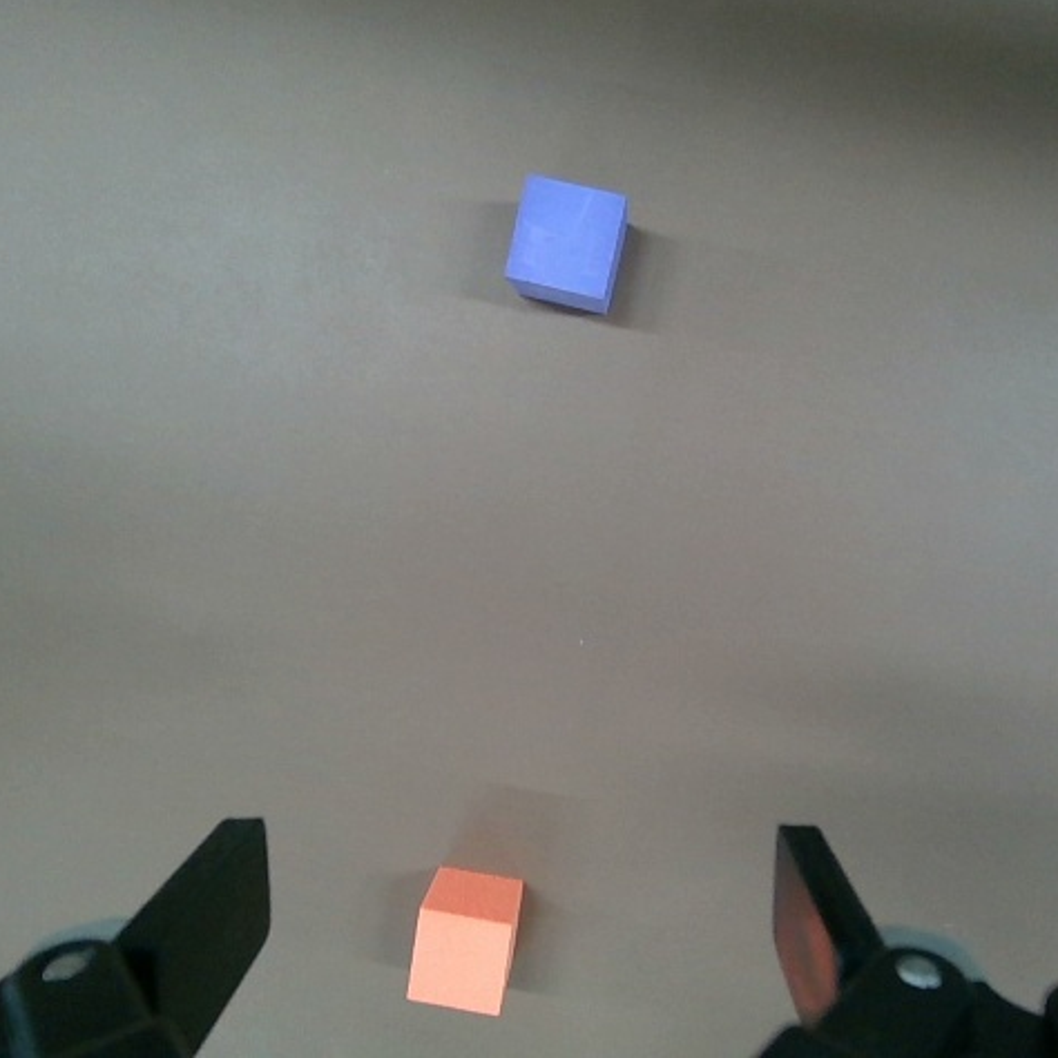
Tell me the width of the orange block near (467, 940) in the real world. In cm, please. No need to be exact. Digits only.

6

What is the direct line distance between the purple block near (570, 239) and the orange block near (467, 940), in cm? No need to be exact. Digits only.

43

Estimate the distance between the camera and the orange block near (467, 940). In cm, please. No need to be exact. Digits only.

54

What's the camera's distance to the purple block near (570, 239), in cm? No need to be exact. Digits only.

49

